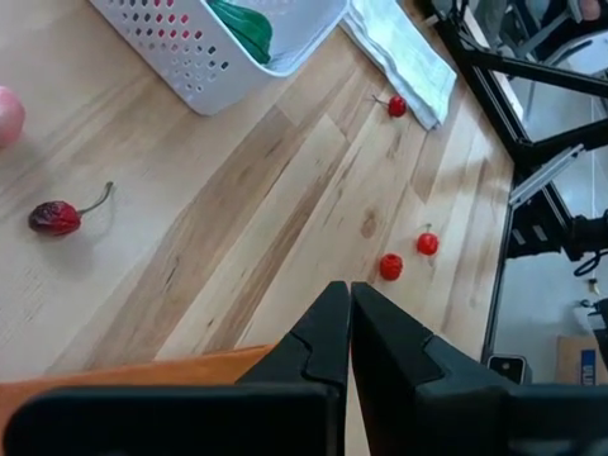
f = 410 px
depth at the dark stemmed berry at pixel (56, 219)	21 cm.
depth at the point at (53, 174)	23 cm.
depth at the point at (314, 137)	39 cm.
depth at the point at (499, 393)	4 cm.
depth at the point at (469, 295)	52 cm.
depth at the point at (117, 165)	26 cm.
